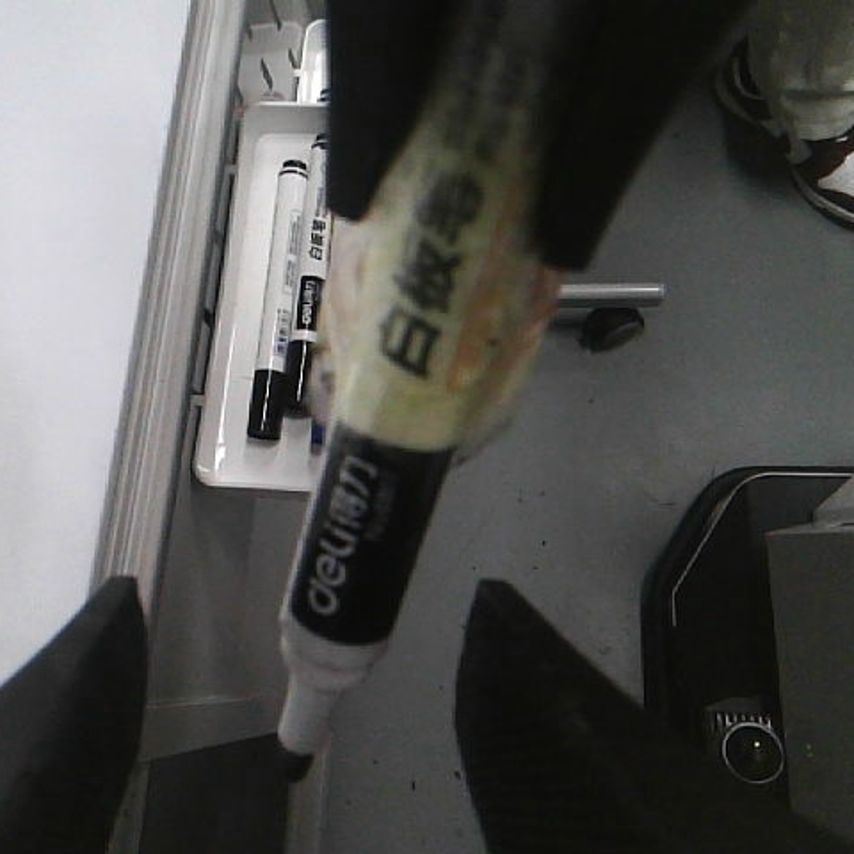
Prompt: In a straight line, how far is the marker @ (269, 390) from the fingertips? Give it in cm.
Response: 29.5 centimeters

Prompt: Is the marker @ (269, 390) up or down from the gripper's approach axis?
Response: down

